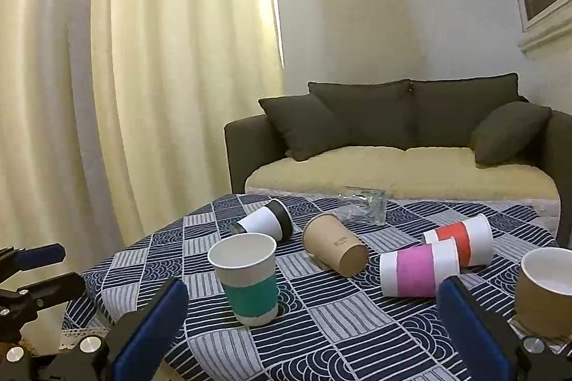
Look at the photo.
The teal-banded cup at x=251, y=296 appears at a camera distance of 12 inches.
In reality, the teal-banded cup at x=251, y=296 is 2 inches wide.
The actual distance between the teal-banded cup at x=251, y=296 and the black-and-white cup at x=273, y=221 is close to 8 inches.
